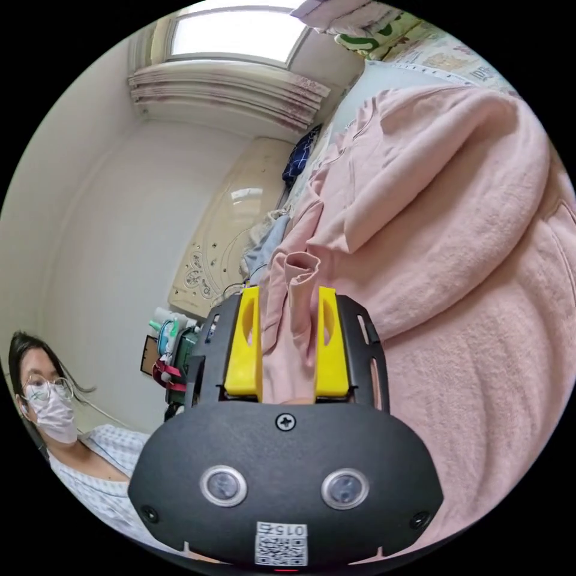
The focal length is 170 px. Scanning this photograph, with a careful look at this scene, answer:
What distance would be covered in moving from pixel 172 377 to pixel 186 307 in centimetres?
78.9

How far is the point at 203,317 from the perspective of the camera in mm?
1676

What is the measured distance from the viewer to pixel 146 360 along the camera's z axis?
61.06 inches

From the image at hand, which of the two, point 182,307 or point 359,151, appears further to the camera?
point 182,307

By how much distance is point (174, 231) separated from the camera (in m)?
1.782

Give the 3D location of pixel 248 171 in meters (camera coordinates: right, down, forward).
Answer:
(-0.575, -1.721, 2.013)

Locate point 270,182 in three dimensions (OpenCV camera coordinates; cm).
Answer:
(-24.2, -152.2, 203.2)

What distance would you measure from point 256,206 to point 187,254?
1.034 m

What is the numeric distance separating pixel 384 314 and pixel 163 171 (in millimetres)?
3283

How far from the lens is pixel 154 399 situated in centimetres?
152.6

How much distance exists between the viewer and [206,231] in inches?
72.05

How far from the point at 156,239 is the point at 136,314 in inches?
38.95

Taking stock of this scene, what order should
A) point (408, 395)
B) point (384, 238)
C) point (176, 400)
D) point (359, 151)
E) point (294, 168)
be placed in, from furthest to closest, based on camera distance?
point (294, 168), point (176, 400), point (359, 151), point (384, 238), point (408, 395)

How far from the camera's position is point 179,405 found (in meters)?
1.160

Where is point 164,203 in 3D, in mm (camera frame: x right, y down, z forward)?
(-1735, -1243, 1787)

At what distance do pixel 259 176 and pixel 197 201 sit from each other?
92.2cm

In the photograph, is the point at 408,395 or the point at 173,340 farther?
the point at 173,340

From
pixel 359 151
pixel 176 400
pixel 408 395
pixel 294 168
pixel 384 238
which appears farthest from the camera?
pixel 294 168

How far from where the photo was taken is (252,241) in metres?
1.413

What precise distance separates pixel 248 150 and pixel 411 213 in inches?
116.82

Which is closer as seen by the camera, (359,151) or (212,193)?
(359,151)

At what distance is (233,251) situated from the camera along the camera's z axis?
1.829 metres

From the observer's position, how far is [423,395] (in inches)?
4.41
